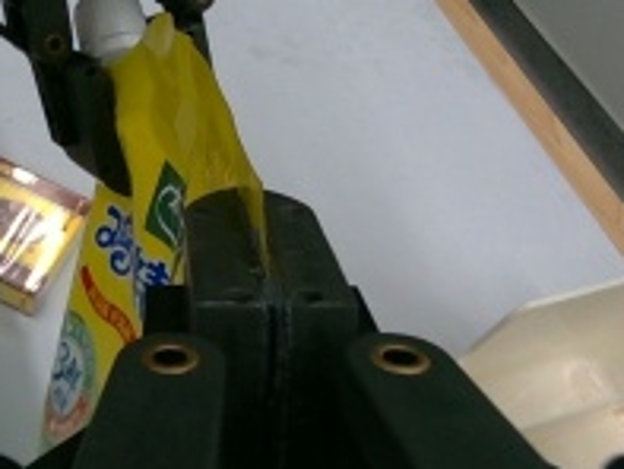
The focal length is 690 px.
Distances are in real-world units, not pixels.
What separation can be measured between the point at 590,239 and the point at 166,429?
1.493 ft

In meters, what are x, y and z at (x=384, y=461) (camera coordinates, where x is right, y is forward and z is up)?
(0.006, 0.065, -0.020)

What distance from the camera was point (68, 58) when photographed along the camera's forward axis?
0.16 metres

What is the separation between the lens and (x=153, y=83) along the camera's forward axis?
0.16 metres

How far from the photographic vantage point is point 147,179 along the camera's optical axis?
154mm

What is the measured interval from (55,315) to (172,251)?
187 millimetres

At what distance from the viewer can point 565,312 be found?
31.8 cm

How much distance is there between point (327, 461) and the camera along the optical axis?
0.08 meters

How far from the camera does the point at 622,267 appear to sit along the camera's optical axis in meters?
0.47

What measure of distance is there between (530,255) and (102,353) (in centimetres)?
32.9

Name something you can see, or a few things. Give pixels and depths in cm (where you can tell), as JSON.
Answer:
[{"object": "cap", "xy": [115, 14], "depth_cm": 17.3}, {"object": "film", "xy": [144, 220]}]

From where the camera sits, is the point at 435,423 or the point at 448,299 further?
the point at 448,299

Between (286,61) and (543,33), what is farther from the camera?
(543,33)

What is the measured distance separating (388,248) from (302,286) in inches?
12.76

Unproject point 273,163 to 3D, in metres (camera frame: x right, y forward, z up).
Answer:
(-0.024, 0.412, 0.043)

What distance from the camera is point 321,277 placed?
0.291ft

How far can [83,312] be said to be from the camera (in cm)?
18.0

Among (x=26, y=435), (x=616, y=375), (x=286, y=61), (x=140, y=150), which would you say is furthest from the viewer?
(x=286, y=61)
